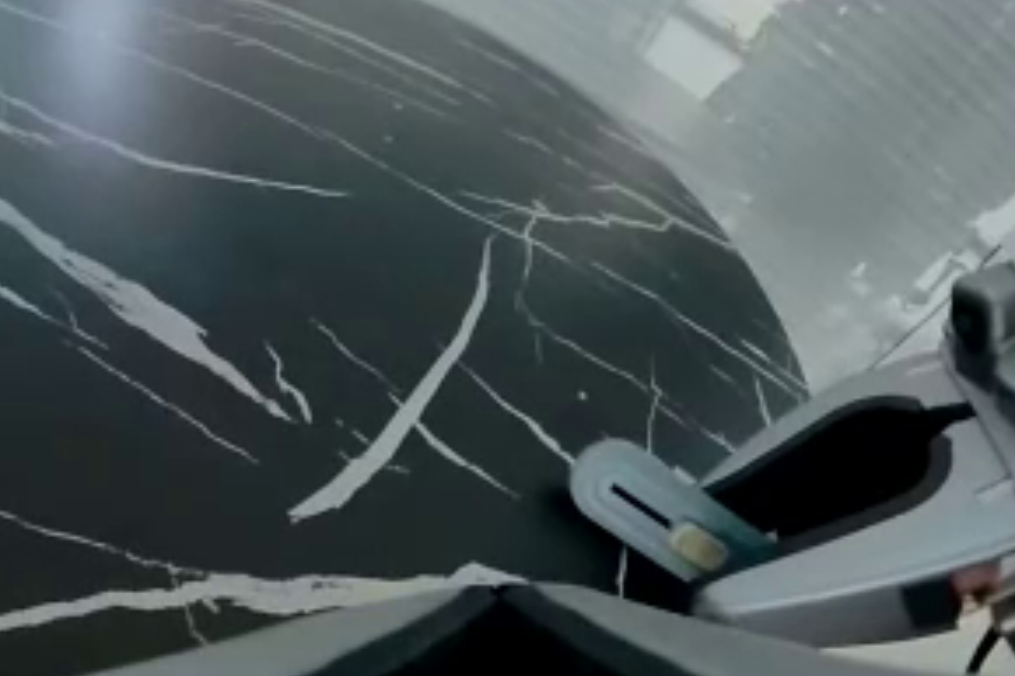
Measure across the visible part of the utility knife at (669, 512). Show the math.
True size: about 3.0 cm
Opposite edges: (641, 554), (691, 482)
Size in pixels = sqrt((691 - 641)^2 + (554 - 482)^2) = 88 px
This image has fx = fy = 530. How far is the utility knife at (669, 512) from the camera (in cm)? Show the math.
Depth = focal length * true size / size in pixels = 530 * 3.0 / 88 = 18.1 cm
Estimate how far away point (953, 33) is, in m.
0.41
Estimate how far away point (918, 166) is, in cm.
48.6
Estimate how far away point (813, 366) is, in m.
0.64
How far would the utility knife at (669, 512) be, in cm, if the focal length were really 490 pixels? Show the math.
Depth = focal length * true size / size in pixels = 490 * 3.0 / 88 = 16.7 cm
